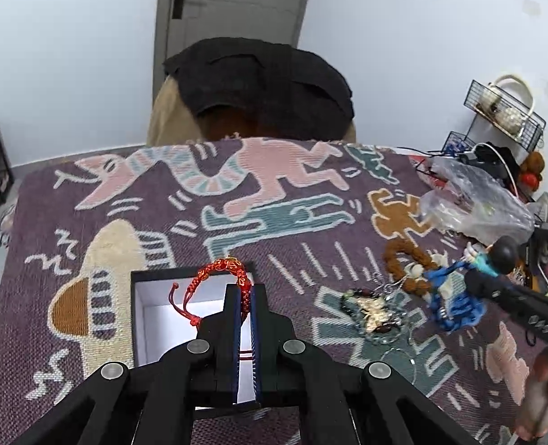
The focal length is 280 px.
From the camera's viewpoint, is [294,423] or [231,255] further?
[231,255]

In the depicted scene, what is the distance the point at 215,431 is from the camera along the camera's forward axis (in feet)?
0.562

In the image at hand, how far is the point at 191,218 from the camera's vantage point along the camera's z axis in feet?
1.096

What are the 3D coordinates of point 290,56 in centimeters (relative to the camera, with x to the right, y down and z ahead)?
(5.3, -42.6, 62.3)

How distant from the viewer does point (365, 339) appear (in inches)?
10.42

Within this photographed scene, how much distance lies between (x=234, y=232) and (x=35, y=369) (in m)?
0.271

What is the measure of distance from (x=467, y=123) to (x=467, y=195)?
54.5 cm

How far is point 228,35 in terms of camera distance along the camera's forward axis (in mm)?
1327

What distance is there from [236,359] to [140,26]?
5.286 ft

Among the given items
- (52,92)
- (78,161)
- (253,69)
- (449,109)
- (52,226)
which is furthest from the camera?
(52,92)

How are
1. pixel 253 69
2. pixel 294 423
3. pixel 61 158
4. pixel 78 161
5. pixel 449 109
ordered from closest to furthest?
1. pixel 294 423
2. pixel 78 161
3. pixel 253 69
4. pixel 449 109
5. pixel 61 158

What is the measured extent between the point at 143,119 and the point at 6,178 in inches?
39.22

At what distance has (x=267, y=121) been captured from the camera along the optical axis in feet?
2.083

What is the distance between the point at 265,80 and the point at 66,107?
131.5cm

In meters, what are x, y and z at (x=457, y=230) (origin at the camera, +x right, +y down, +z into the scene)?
(0.311, 0.013, 0.394)

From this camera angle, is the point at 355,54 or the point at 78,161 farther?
the point at 355,54

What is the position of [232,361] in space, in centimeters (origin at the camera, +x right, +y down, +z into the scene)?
(-1.1, 4.1, 7.5)

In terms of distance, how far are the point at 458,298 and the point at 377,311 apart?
0.092m

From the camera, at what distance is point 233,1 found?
1.178 m

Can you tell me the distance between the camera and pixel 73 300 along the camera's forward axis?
8.38 inches

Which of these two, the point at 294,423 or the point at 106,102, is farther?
the point at 106,102

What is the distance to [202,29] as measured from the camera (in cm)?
123.2

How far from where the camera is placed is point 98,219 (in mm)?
294
